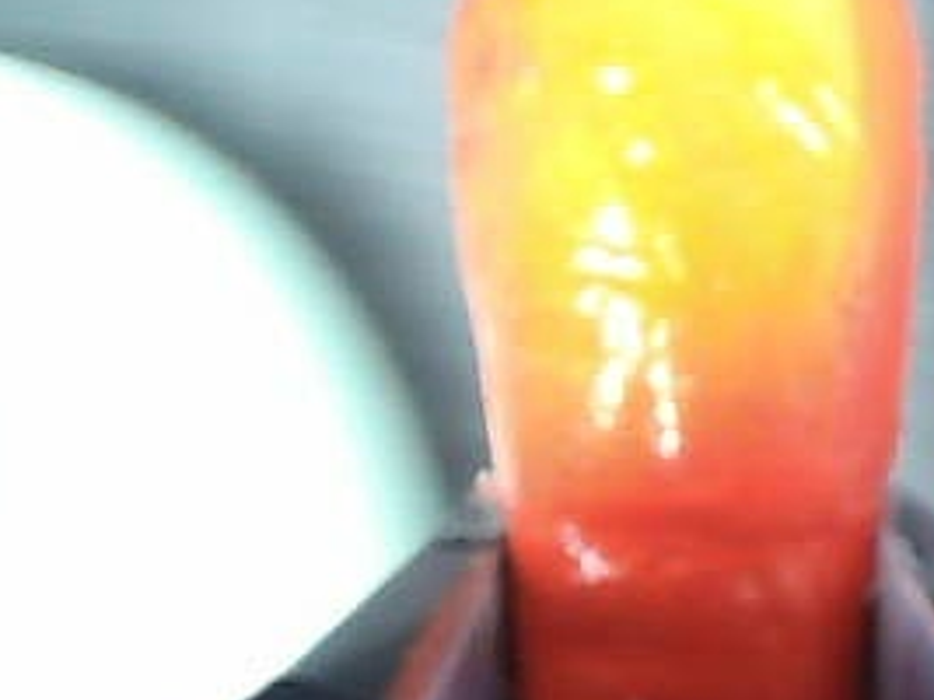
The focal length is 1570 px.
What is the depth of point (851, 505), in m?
0.12
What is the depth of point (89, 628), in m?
0.22
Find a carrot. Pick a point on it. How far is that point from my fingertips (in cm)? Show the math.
Where the fingertips would meet: at (691, 533), depth ≈ 13.4 cm
Carrot: at (683, 113), depth ≈ 11.0 cm
Forward = object depth - fingertip depth = 11.0 - 13.4 = -2.4 cm
Right of the fingertips ≈ 0.0 cm
Down from the fingertips ≈ -3.4 cm
Distance = sqrt(forward^2 + right^2 + down^2) = sqrt((-2.4)^2 + 0.0^2 + (-3.4)^2) = 4.2 cm
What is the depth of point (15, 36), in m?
0.26
